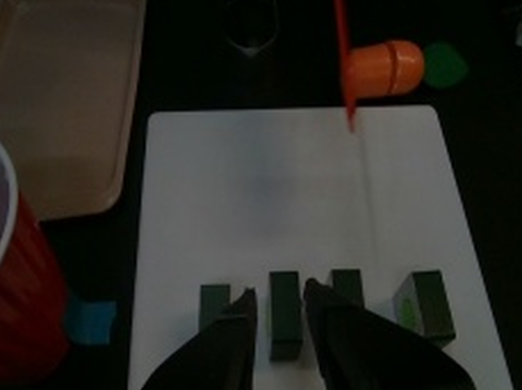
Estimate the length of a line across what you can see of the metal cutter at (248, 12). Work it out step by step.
Real size: about 5.4 cm
Opposite edges: (222, 12), (276, 12)
Size in pixels = 276 - 222 = 54 px
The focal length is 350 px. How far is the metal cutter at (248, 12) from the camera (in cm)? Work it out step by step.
Distance = focal length * real size / size in pixels = 350 * 5.4 / 54 = 35.0 cm
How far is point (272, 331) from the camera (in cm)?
21.0
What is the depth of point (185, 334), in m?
0.240
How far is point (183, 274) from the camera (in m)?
0.254
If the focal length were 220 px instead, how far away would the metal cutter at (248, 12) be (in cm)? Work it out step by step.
Distance = focal length * real size / size in pixels = 220 * 5.4 / 54 = 22.0 cm
